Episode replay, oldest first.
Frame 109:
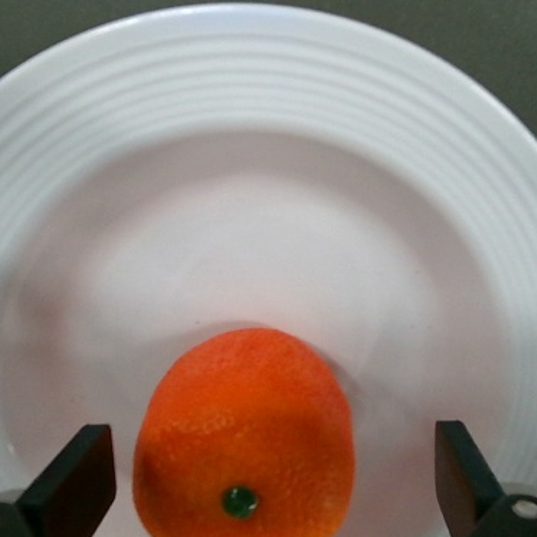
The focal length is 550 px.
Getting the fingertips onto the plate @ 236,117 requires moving 0.4in left, 3.9in up and 0.2in back.
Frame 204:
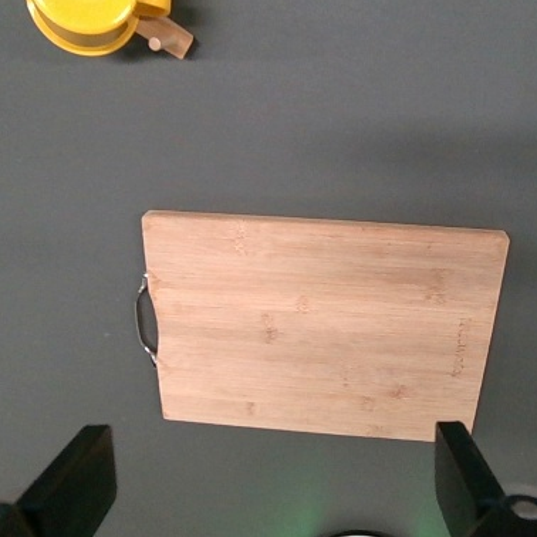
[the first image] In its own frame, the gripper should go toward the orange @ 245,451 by 0.2in left and 0.6in up.
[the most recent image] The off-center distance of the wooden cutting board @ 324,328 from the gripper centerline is 0.9in right.
